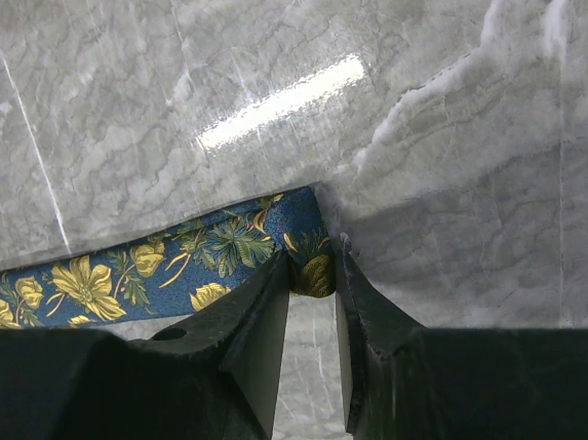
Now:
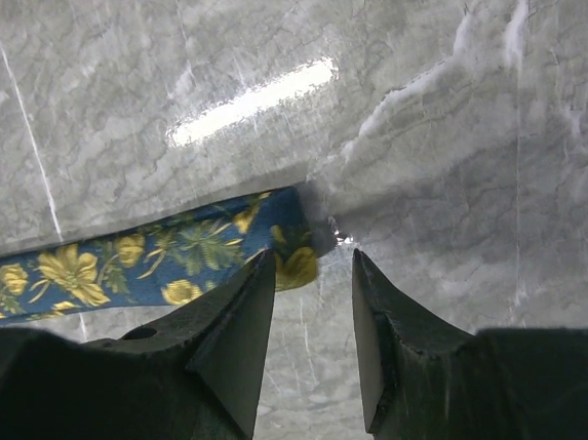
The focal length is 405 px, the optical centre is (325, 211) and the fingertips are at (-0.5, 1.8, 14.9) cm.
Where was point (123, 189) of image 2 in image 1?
[126, 202]
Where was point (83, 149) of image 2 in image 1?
[85, 160]
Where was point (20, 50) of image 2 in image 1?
[20, 60]
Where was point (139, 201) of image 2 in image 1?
[142, 214]
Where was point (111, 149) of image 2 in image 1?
[112, 160]
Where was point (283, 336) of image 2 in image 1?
[296, 360]
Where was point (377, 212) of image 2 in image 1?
[394, 228]
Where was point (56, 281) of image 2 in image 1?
[71, 295]
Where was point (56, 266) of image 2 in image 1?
[70, 279]
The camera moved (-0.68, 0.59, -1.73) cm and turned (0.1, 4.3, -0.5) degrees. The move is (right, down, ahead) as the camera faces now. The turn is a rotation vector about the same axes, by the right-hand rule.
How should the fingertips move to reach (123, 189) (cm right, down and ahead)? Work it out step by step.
Same point in image 1: (126, 202)
Lens distortion: small
Corrected for the turn = (126, 202) rotated by (-0.1, -4.3, 0.5) degrees = (87, 200)
Parallax in x = 87 - 123 = -36 px
Pixels from centre = 87 - 325 = -238 px
Depth = (focal length × move right - pixels from centre × move ahead) / parallax = (405 × (-0.68) - (-238) × (-1.73)) / (-36) = (-275.4 - 411.74) / (-36) = -687.14 / (-36) = 19.1 cm
Right of the camera = (x - centre x) × depth / focal length = (123 - 325) × 19.1 / 405 = -9.5 cm
Down from the camera = (y - centre y) × depth / focal length = (189 - 211) × 19.1 / 405 = -1.0 cm
Offset = (right, down, depth) - fingertips = (-9.5, -1.0, 19.1) - (-0.5, 1.8, 14.9) = (-9.0, -2.8, 4.2) cm
If I closed now, would that point be between the fingertips? no
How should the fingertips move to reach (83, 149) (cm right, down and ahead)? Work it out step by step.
Same point in image 1: (85, 160)
Lens distortion: small
Corrected for the turn = (85, 160) rotated by (-0.1, -4.3, 0.5) degrees = (42, 156)
Parallax in x = 42 - 83 = -41 px
Pixels from centre = 42 - 325 = -283 px
Depth = (focal length × move right - pixels from centre × move ahead) / parallax = (405 × (-0.68) - (-283) × (-1.73)) / (-41) = (-275.4 - 489.59) / (-41) = -764.99 / (-41) = 18.7 cm
Right of the camera = (x - centre x) × depth / focal length = (83 - 325) × 18.7 / 405 = -11.2 cm
Down from the camera = (y - centre y) × depth / focal length = (149 - 211) × 18.7 / 405 = -2.9 cm
Offset = (right, down, depth) - fingertips = (-11.2, -2.9, 18.7) - (-0.5, 1.8, 14.9) = (-10.7, -4.7, 3.8) cm
If I closed now, would that point be between the fingertips? no
